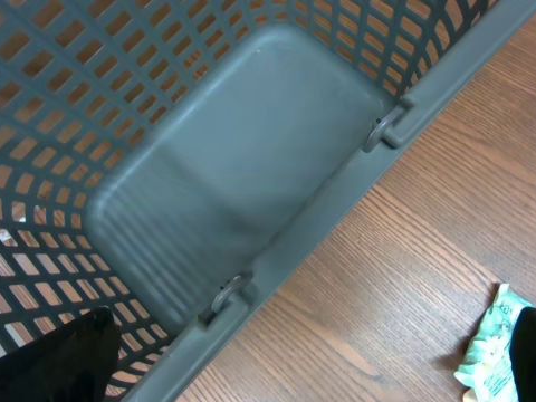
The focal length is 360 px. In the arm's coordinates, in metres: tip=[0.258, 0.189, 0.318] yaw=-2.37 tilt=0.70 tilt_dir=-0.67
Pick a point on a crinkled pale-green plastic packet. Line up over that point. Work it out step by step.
Crinkled pale-green plastic packet: pixel (482, 373)
Going straight down, the gripper lands at: (325, 300)
Gap right in the picture ≈ 0.151 m
Gap up in the picture ≈ -0.066 m
Picture right, in the arm's axes = (cos(yaw), sin(yaw)) = (cos(-2.37), sin(-2.37)) = (-0.717, -0.697)
Picture up, in the arm's axes = (-sin(yaw), cos(yaw)) = (0.697, -0.717)
Move = gap right × picture right + gap up × picture up = 0.151 × (-0.717, -0.697) + (-0.066) × (0.697, -0.717) = (-0.154, -0.058) m
Goal = tip + move = (0.258, 0.189) + (-0.154, -0.058) = (0.104, 0.131) m
Length of the move = √((-0.154)² + (-0.058)²) = 0.165 m
Lined up already (within 0.02 m)? 0.165 ≥ 0.02, so no
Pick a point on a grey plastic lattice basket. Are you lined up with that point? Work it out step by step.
Grey plastic lattice basket: pixel (173, 132)
Going straight down, the gripper lands at: (325, 300)
Gap right in the picture ≈ -0.186 m
Gap up in the picture ≈ 0.199 m
Picture right, in the arm's axes = (cos(yaw), sin(yaw)) = (cos(-2.37), sin(-2.37)) = (-0.717, -0.697)
Picture up, in the arm's axes = (-sin(yaw), cos(yaw)) = (0.697, -0.717)
Move = gap right × picture right + gap up × picture up = -0.186 × (-0.717, -0.697) + 0.199 × (0.697, -0.717) = (0.272, -0.013) m
Goal = tip + move = (0.258, 0.189) + (0.272, -0.013) = (0.530, 0.176) m
Length of the move = √(0.272² + (-0.013)²) = 0.272 m
Lined up (within 0.02 m)? 0.272 ≥ 0.02, so no
